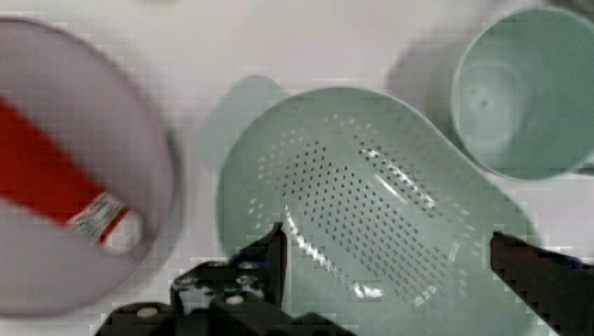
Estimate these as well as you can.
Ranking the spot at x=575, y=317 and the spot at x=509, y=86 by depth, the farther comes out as the spot at x=509, y=86.
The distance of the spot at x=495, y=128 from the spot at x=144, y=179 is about 28.3 cm.
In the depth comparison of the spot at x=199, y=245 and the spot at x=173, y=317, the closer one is the spot at x=173, y=317.
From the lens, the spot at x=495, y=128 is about 34.4 cm away.
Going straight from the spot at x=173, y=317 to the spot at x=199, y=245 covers 27.0 cm.
